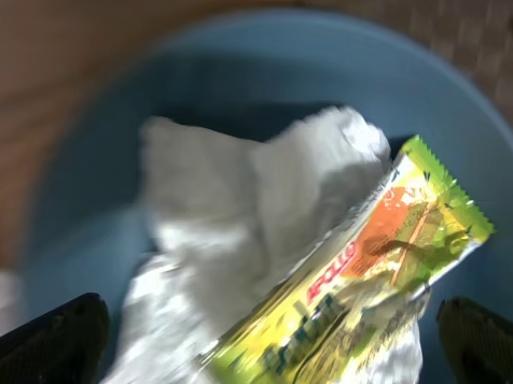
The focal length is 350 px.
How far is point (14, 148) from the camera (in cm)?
18.5
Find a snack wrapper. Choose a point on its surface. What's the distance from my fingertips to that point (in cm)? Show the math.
Where the fingertips would meet: pixel (270, 314), depth ≈ 9.5 cm
Snack wrapper: pixel (312, 337), depth ≈ 13.9 cm
Ahead = object depth − fingertip depth = 13.9 − 9.5 = 4.4 cm
Right of the fingertips ≈ 1.6 cm
Down from the fingertips ≈ 2.4 cm
Total distance = √(ahead² + right² + down²) = √(4.4² + 1.6² + 2.4²) = 5.3 cm
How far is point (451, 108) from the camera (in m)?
0.14
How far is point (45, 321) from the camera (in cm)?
7.5
